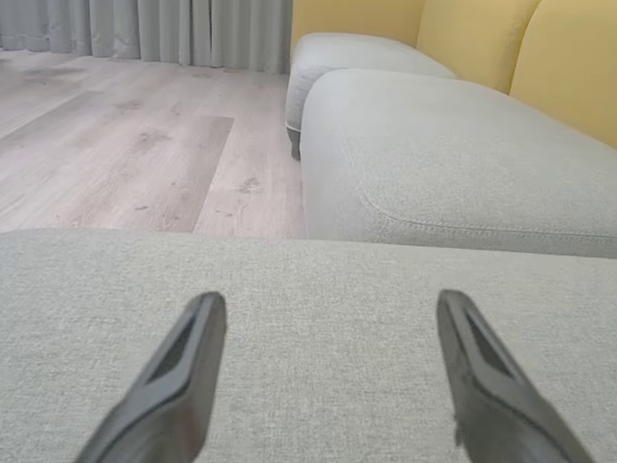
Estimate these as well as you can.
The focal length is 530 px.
Comparing point (39, 380) with point (590, 41), the object at greater depth is point (590, 41).
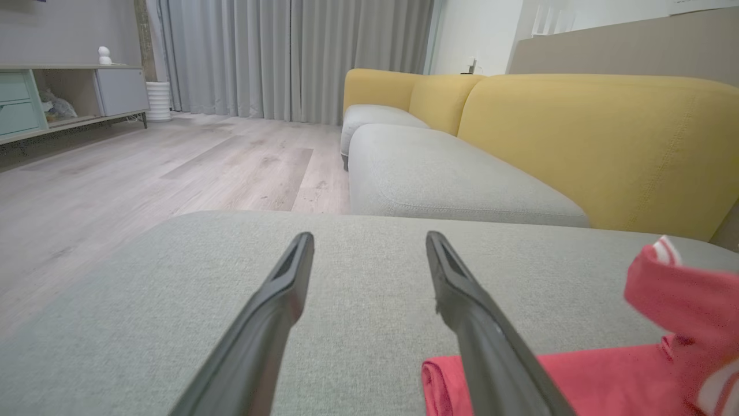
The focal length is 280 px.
Comparing point (364, 29) with the low cabinet located at (58, 99), the object at greater depth is point (364, 29).
